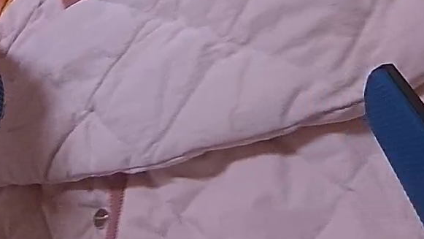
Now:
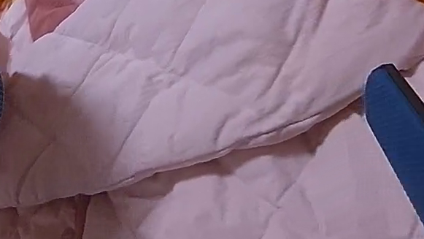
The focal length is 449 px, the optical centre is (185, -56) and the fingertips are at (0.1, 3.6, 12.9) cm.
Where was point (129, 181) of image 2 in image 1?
[179, 159]
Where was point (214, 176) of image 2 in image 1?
[275, 155]
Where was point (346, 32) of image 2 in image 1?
out of view
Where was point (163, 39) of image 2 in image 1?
[220, 6]
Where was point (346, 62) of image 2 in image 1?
out of view
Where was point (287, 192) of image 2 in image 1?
[359, 173]
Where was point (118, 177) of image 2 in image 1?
[167, 155]
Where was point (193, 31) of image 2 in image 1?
out of view
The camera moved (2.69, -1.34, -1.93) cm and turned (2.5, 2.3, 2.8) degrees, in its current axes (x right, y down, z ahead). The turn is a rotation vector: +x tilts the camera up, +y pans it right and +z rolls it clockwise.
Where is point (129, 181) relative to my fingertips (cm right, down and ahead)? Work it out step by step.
Match in image 1: (179, 159)
Lens distortion: too large to triangulate
Estimated depth ≈ 24.3 cm
Right of the camera ≈ -3.3 cm
Down from the camera ≈ 14.3 cm
Offset = (right, down, depth) - fingertips = (-3.3, 14.3, 24.3) - (0.1, 3.6, 12.9) = (-3.4, 10.7, 11.4) cm
Would the fingertips close on that exact spot? no
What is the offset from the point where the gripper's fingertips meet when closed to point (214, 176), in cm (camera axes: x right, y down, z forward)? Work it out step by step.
Match in image 1: (275, 155)
Lens distortion: too large to triangulate
Estimated depth ≈ 22.3 cm
Right of the camera ≈ 1.6 cm
Down from the camera ≈ 12.8 cm
Offset = (right, down, depth) - fingertips = (1.6, 12.8, 22.3) - (0.1, 3.6, 12.9) = (1.5, 9.2, 9.4) cm
Would the fingertips close on that exact spot? no
